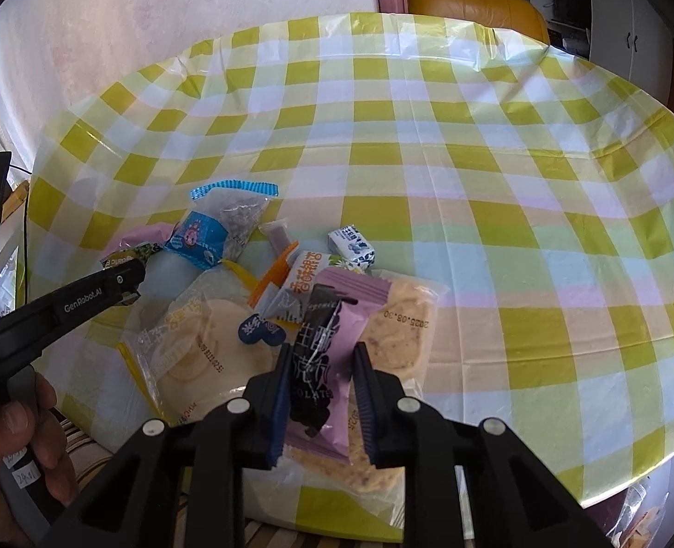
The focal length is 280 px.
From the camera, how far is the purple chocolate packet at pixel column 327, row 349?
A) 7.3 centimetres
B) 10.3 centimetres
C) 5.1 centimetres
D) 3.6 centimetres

B)

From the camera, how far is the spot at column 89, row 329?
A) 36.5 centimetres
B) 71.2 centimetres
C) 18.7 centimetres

C)

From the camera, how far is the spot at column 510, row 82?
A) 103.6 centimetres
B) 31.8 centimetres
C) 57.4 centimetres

B)

